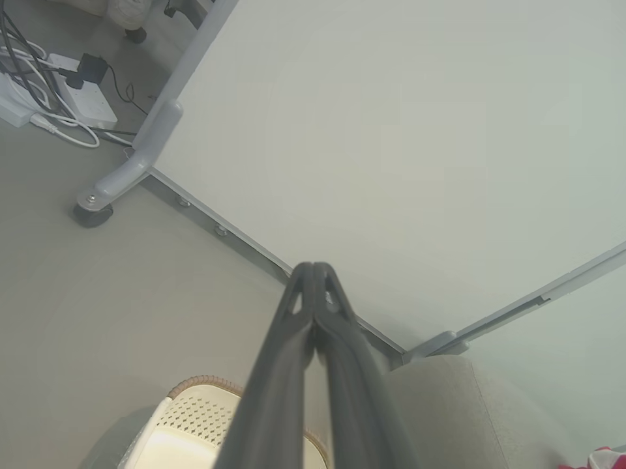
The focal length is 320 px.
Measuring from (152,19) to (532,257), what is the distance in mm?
1558

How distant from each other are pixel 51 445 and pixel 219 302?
35.7cm

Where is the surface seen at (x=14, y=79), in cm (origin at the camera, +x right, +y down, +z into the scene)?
(-64.1, -33.2, 65.1)

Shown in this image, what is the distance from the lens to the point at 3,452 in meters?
0.351

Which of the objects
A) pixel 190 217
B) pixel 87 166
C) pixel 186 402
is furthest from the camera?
pixel 190 217

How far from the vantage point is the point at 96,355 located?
48.3 cm

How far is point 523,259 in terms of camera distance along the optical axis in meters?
0.778

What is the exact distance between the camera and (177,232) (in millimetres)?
744

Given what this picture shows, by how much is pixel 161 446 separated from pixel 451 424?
46.7cm

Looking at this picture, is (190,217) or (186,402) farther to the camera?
(190,217)

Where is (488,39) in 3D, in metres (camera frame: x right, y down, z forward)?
(0.292, -0.327, 0.512)

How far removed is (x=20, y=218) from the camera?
0.522m

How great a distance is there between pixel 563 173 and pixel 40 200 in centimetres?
101.1

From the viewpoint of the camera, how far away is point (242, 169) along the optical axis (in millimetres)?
694

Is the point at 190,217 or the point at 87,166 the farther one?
the point at 190,217

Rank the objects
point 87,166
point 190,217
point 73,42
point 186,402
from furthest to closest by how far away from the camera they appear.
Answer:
point 73,42 > point 190,217 > point 87,166 > point 186,402

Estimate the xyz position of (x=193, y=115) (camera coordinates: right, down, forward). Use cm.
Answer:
(-23.8, -23.6, 63.0)

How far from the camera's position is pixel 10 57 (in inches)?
26.43

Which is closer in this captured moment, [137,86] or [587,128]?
[587,128]

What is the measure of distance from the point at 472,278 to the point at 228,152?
0.675 metres

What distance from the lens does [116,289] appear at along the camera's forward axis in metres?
0.565

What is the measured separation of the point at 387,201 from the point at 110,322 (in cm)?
57.3

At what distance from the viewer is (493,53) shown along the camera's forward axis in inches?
20.63
